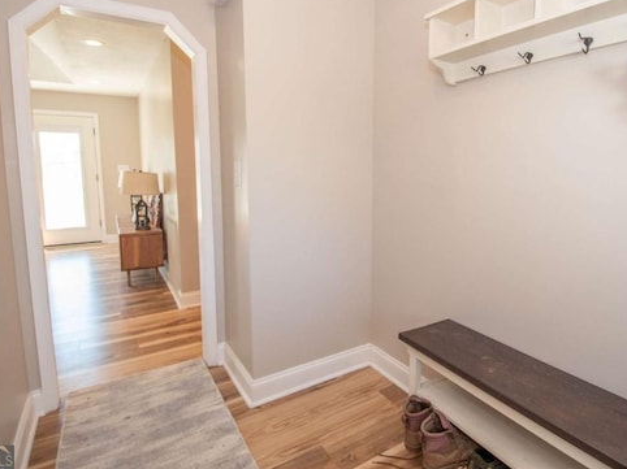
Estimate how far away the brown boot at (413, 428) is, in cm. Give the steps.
Endpoints: (421, 397), (406, 449)
True size ≈ 24.4 cm
Size in pixels = √((421 − 406)² + (449 − 397)²) = 54 px
Focal length ≈ 360 px
Distance from the camera = focal length × true size / size in pixels = 360 × 24.4 / 54 = 162.7 cm
